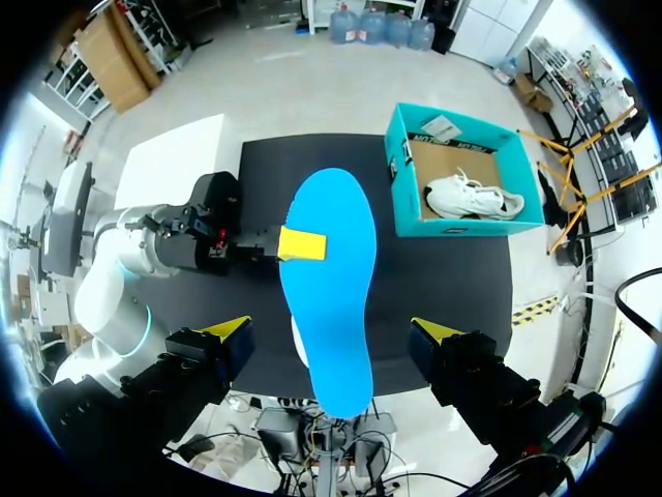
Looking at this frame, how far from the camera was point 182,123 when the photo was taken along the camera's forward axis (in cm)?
149.9

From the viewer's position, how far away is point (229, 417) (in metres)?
1.098

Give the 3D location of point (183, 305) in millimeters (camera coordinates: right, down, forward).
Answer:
(-417, 172, 494)

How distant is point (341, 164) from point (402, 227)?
233 millimetres

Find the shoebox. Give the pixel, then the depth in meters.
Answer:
[398,155], 0.445 meters

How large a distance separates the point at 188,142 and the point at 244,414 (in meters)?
1.635

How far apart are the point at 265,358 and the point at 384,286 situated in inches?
13.57

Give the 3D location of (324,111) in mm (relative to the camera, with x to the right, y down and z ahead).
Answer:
(-64, -1016, 1456)

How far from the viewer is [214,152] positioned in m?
0.403

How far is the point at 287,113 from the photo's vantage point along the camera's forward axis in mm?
1463

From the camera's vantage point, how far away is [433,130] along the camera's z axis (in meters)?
0.489

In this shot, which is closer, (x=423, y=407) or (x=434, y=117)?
(x=434, y=117)

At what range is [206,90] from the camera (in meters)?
1.558

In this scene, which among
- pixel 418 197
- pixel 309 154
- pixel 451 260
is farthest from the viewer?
pixel 309 154

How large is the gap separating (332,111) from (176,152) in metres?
1.364

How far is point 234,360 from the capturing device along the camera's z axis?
3.13 inches

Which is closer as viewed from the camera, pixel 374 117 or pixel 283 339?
pixel 283 339

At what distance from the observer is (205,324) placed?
487mm

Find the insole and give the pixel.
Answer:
[331,281]
